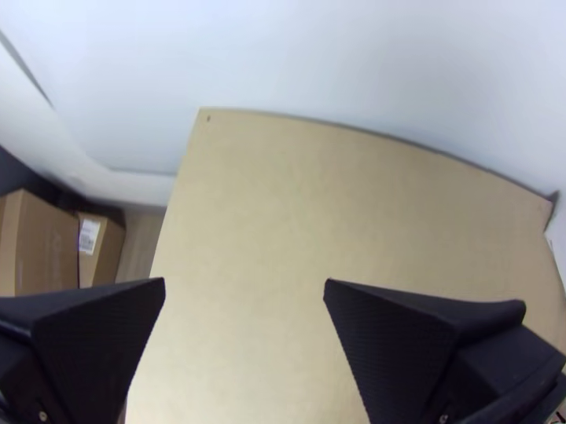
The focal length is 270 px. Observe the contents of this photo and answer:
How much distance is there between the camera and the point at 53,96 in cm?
42.1

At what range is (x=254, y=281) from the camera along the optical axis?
0.381 m

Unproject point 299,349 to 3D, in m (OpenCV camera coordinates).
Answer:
(0.029, 0.197, 0.354)

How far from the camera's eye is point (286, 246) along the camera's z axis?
1.322ft

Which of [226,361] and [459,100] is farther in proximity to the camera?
[459,100]

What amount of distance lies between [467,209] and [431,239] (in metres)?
0.128

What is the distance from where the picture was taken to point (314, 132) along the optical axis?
476 mm

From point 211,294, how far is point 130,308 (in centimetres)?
31.5

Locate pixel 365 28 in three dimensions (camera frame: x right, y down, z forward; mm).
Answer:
(123, -249, 298)

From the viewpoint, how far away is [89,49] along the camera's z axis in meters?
0.319

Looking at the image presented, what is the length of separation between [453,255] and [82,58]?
769 millimetres

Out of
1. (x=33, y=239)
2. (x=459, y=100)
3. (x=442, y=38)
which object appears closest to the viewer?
(x=442, y=38)

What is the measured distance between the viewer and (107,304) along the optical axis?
57 millimetres

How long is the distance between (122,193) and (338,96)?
39.13 inches

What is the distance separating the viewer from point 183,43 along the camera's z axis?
1.109 ft

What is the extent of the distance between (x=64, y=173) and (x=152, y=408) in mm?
1054

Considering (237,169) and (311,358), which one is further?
(237,169)

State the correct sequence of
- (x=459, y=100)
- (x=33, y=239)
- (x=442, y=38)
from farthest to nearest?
(x=33, y=239) > (x=459, y=100) > (x=442, y=38)

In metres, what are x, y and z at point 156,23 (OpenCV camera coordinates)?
(-0.174, -0.283, 0.295)

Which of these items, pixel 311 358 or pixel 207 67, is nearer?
pixel 311 358

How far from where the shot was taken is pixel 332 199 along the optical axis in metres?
0.435

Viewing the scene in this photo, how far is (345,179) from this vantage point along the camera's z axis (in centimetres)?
45.1

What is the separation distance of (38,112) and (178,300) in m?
0.650
